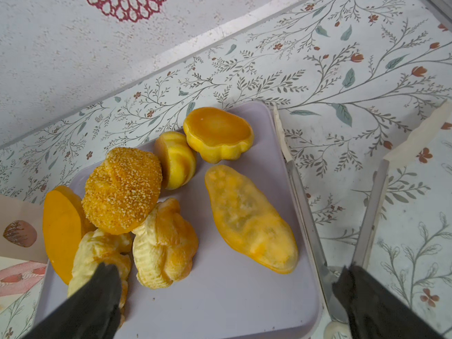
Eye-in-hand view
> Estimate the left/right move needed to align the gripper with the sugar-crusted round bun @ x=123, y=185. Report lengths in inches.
4.3 inches left
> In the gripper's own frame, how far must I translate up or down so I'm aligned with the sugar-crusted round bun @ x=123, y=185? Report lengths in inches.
2.0 inches down
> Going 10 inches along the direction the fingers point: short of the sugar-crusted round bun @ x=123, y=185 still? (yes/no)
no
